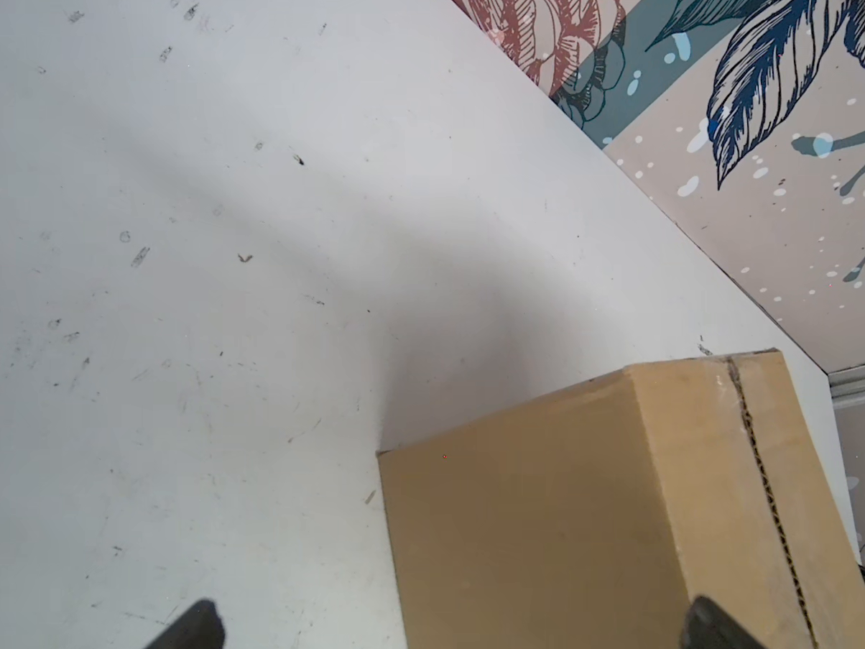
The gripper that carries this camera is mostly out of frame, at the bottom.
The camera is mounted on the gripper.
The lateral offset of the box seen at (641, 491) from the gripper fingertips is 5.8 cm right.
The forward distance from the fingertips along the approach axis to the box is 4.8 cm.
